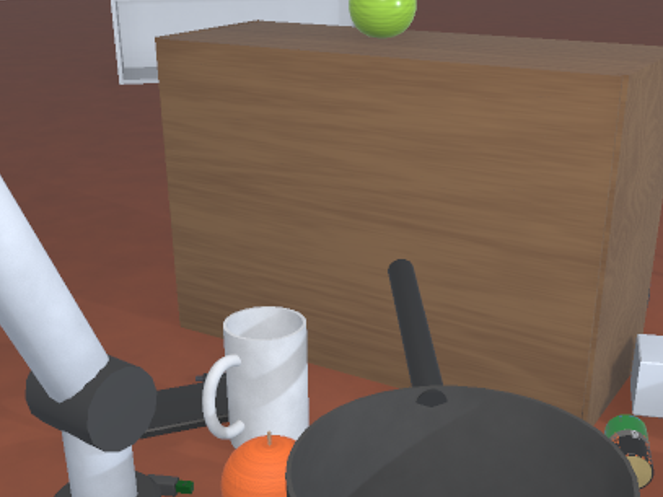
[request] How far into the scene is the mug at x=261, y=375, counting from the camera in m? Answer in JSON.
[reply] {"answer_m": 0.714}
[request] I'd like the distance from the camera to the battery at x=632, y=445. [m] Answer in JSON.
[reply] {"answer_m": 0.690}
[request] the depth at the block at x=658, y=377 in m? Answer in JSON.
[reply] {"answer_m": 0.780}
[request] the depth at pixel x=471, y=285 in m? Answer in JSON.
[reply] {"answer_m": 0.776}
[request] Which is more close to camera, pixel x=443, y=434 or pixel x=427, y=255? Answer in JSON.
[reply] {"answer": "pixel x=443, y=434"}
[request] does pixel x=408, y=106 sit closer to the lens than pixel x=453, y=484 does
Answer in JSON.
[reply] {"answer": false}
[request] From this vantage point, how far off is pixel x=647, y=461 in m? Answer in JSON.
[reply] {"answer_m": 0.679}
